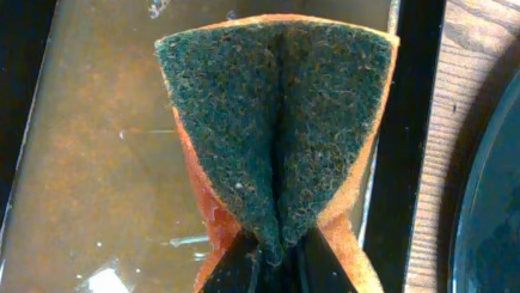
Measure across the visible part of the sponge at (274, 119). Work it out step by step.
Real span ≈ 5.6 cm
Endpoints: (272, 262), (277, 14)
Span in the image = √((277 − 272)² + (262 − 14)²) = 248 px
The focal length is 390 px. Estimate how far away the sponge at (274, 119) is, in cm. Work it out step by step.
Distance = focal length × real span ÷ span in the image = 390 × 5.6 ÷ 248 = 8.8 cm
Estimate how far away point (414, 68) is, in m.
0.190
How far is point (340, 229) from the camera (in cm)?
8.9
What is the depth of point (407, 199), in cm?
17.7
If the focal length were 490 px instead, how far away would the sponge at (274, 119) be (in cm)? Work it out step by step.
Distance = focal length × real span ÷ span in the image = 490 × 5.6 ÷ 248 = 11.1 cm
